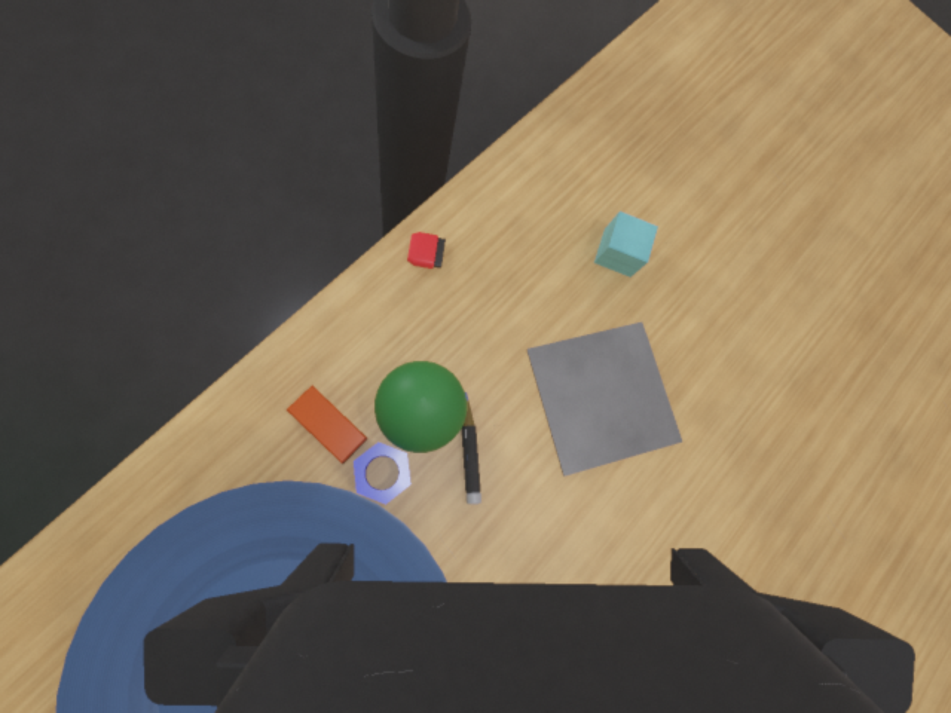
<question>Of the ball at 421,406 and the marker at 471,458, which do my fingertips lie closer to?</question>
<answer>The ball</answer>
<question>Given the gripper's current pointing direction, how far ahead of the fingertips is the plug at 425,250?</question>
<answer>Around 11.8 inches</answer>
<question>How far are the tips of the gripper jaws from the nut at 361,468?</question>
<answer>Around 10.0 inches</answer>
<question>Find: distance between gripper tips and the block at 626,244.</question>
<answer>Around 13.6 inches</answer>
<question>For alignment with the plate at 216,563, how should the TCP move sideways and vertically in the tool frame?</question>
<answer>Left 7.5 inches, then down 4.0 inches</answer>
<question>How big is the sideways gap from the hand to the plug at 425,250, and which way?</question>
<answer>Left 2.1 inches</answer>
<question>remaining fingertip advance to the plate at 216,563?</question>
<answer>Around 8.3 inches</answer>
